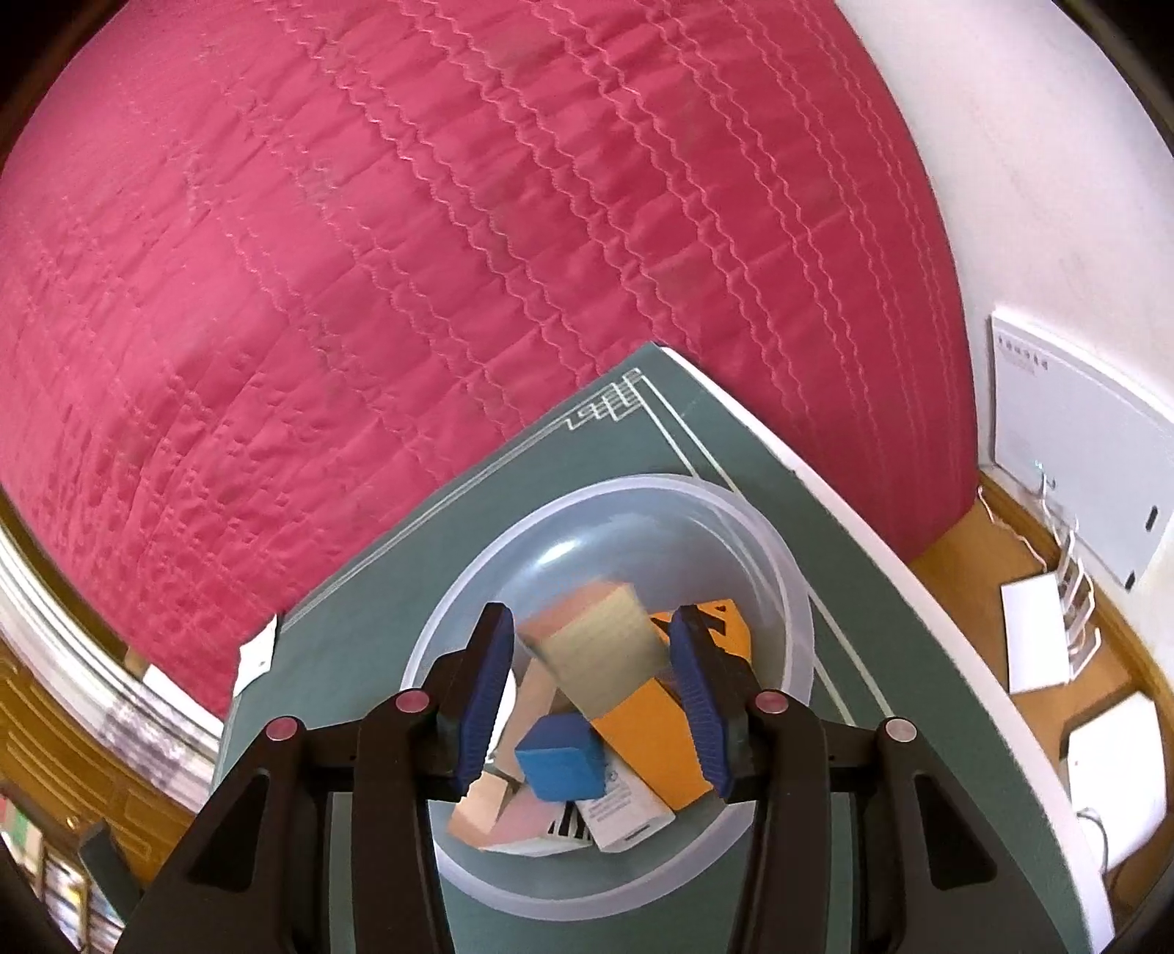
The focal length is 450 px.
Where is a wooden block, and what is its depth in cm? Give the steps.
Location: (596, 641)
Opposite edges: (552, 674), (648, 618)
Size in pixels = √((648 − 552)² + (674 − 618)²) = 111 px
Physical size ≈ 3.0 cm
Depth = focal length × physical size ÷ size in pixels = 450 × 3.0 ÷ 111 = 12.2 cm
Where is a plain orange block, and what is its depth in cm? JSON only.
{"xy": [646, 730], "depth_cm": 14.9}
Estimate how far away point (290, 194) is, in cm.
30.9
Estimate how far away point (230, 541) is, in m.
0.49
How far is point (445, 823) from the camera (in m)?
0.17
